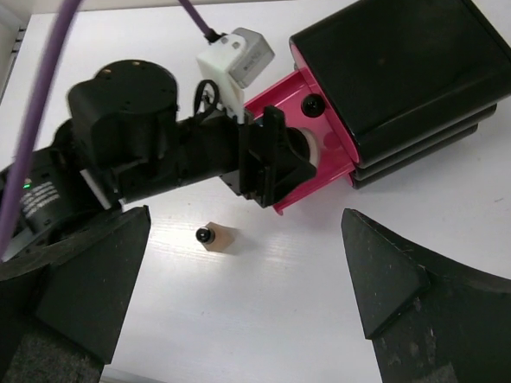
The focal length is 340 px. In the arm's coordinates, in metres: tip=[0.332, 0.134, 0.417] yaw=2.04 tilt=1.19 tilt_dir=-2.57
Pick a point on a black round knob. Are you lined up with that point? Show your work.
Black round knob: at (313, 105)
Spot straight below the gripper: (315, 263)
Gap right in the picture ≈ 0.018 m
Gap up in the picture ≈ 0.180 m
Picture right, in the arm's axes = (cos(yaw), sin(yaw)) = (cos(2.04), sin(2.04)) = (-0.452, 0.892)
Picture up, in the arm's axes = (-sin(yaw), cos(yaw)) = (-0.892, -0.452)
Move = gap right * picture right + gap up * picture up = 0.018 * (-0.452, 0.892) + 0.180 * (-0.892, -0.452) = (-0.169, -0.065) m
Goal = tip + move = (0.332, 0.134) + (-0.169, -0.065) = (0.163, 0.069) m
Length of the move = sqrt((-0.169)^2 + (-0.065)^2) = 0.181 m
Lined up (within 0.02 m)? 0.181 >= 0.02, so no
